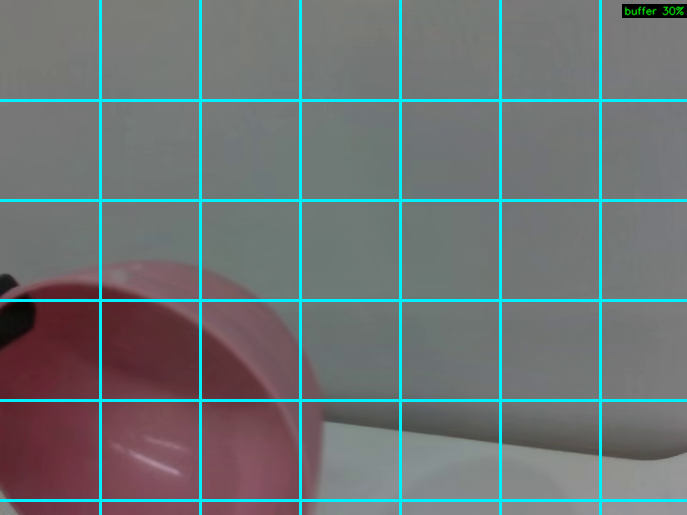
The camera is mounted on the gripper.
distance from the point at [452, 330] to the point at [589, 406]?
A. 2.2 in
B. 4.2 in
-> B
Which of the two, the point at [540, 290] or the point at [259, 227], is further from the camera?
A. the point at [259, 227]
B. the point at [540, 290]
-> A
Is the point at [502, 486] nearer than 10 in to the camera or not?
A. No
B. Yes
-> A
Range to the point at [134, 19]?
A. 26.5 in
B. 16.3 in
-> B
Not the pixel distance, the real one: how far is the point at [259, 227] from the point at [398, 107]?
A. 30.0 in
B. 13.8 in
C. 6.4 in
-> C
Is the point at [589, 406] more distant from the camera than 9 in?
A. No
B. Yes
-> B
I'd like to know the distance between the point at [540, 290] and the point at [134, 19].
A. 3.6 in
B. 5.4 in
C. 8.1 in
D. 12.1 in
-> D
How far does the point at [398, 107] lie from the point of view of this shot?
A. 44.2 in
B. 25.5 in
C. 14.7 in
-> C
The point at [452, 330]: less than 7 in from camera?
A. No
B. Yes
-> A
